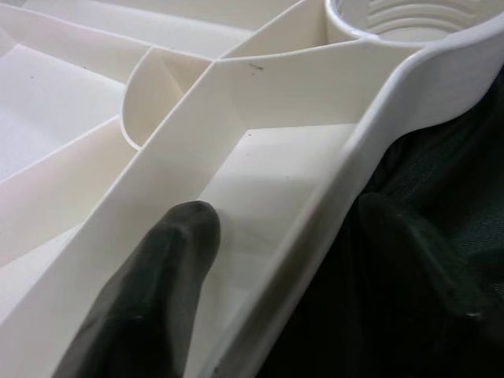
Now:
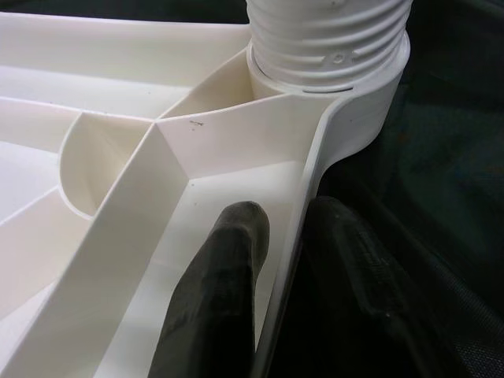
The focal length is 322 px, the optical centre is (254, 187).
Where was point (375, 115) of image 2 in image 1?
moved
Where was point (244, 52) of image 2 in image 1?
out of view
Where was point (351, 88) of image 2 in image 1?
moved
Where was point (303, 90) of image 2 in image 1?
moved
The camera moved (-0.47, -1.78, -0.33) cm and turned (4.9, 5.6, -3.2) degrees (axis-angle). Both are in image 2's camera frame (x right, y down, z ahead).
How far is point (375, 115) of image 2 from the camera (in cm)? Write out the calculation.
Same point in image 1: it moved, so can't triangulate
Depth ≈ 11.5 cm
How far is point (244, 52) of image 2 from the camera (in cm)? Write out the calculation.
Same point in image 1: out of view, so can't triangulate
Depth ≈ 13.5 cm
